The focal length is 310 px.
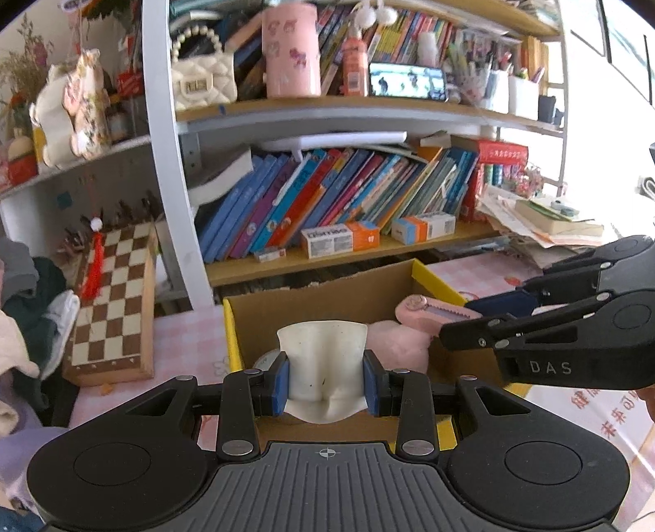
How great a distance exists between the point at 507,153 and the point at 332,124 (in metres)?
0.480

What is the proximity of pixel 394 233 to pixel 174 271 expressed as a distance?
45.2 centimetres

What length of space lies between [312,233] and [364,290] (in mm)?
238

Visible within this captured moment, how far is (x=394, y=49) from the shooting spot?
1.611ft

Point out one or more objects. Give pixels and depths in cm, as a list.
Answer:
- box (328,300): 35.8 cm

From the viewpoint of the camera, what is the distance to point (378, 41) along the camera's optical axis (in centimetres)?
47.8

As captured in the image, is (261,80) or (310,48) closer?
(310,48)

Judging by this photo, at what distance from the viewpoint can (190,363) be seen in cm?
38.7

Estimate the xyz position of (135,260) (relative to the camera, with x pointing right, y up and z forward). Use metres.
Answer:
(-0.306, 0.012, 0.424)

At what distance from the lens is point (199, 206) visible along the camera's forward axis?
0.552 m

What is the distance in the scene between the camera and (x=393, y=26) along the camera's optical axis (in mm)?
468

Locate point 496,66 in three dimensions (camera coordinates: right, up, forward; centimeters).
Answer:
(34.8, 42.3, 46.9)

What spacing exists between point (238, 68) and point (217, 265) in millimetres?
367

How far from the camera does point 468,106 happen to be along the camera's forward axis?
51.3 cm

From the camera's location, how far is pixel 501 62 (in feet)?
1.518

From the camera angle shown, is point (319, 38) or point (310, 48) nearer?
point (310, 48)

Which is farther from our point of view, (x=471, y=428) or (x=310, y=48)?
(x=310, y=48)

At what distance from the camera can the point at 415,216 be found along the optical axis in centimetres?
65.1
